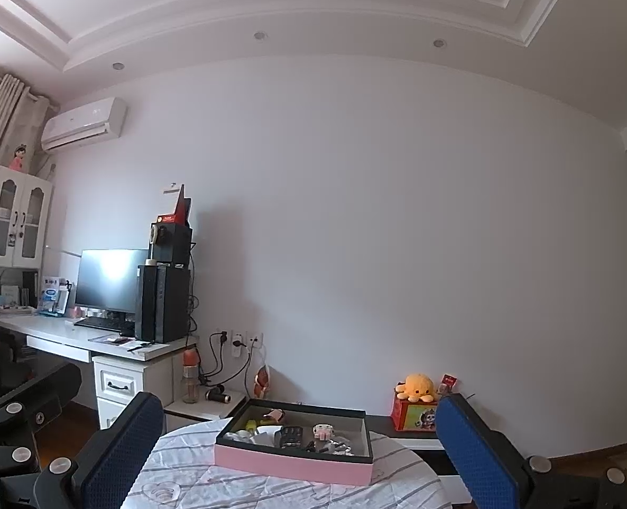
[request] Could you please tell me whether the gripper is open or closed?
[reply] The gripper is open.
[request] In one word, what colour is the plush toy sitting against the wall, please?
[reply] Orange
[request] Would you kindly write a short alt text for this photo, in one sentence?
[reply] A robot gripper faces a table holding an open box of small items, with a computer desk to the left and a plain wall behind.
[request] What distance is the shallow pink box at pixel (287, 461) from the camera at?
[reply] 1.5 ft
